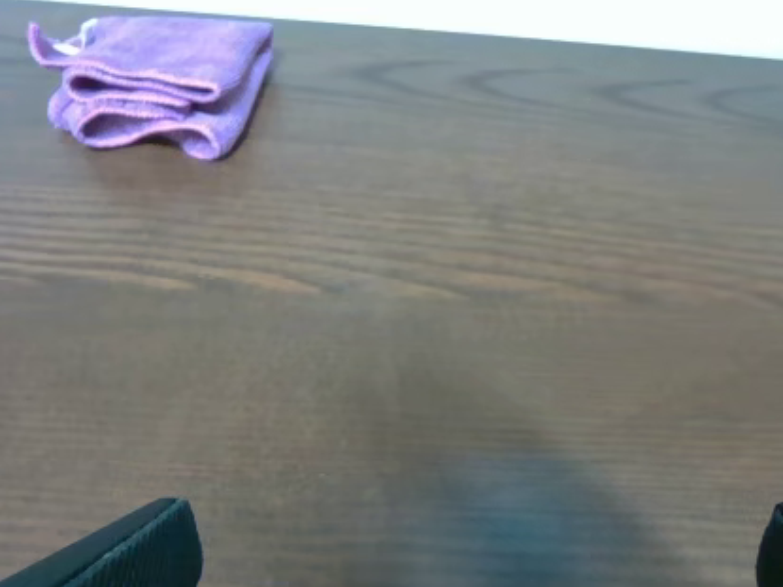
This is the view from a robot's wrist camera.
How far is the purple cloth at (x=161, y=72) from my fingertips?
A. 7.9 inches
B. 14.8 inches
B. 14.8 inches

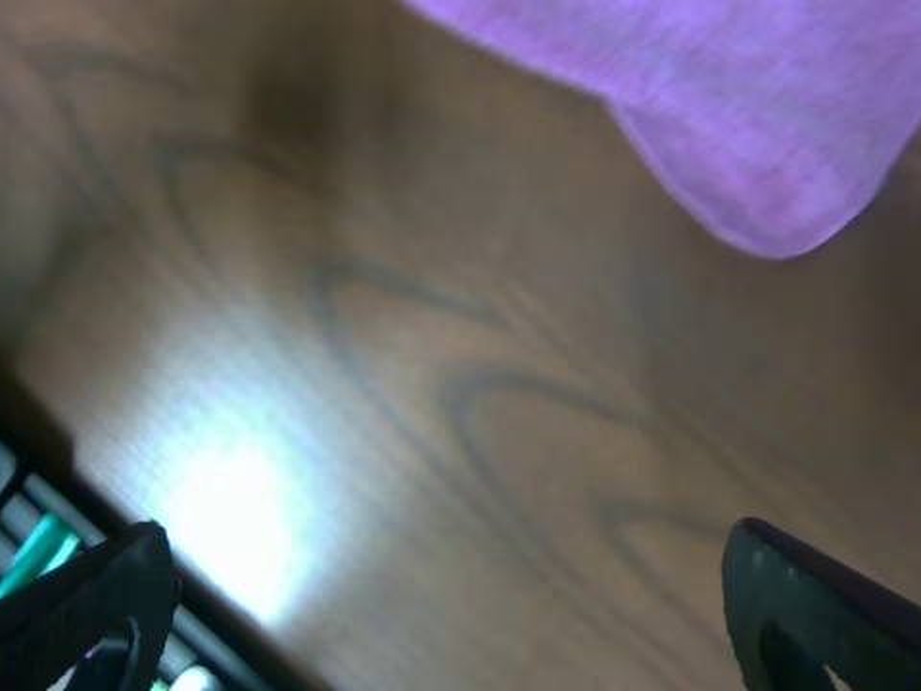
How far is the purple cloth at (x=772, y=95) from my fingertips?
A. 43.1 inches
B. 12.8 inches
C. 7.0 inches
D. 23.5 inches
B. 12.8 inches

